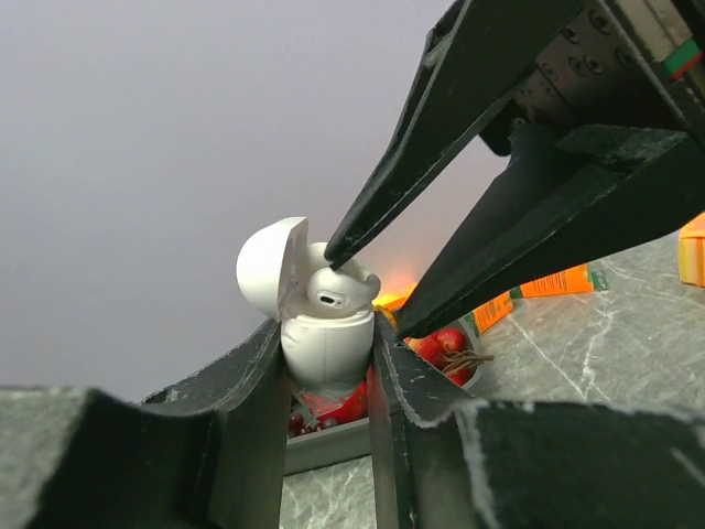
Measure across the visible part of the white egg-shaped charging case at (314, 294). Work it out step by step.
True size ~ 4.6 cm
Edges: (274, 223), (363, 378)
Size in pixels = sqrt((363 - 274)**2 + (378 - 223)**2) = 179 px
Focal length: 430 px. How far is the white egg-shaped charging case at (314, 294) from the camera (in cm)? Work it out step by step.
Distance = focal length * true size / size in pixels = 430 * 4.6 / 179 = 11.1 cm
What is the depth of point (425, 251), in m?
0.79
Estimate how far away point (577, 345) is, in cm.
58.8
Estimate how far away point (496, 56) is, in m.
0.09
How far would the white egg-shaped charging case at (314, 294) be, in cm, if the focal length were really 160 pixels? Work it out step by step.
Distance = focal length * true size / size in pixels = 160 * 4.6 / 179 = 4.1 cm
